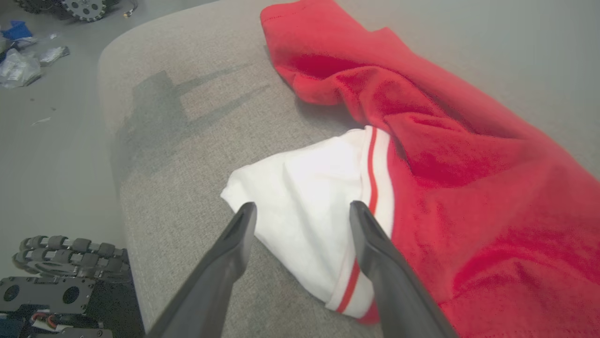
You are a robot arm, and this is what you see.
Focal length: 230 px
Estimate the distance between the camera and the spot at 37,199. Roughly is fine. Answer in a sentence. In this image, the depth of the spot at 37,199 is roughly 60 cm.
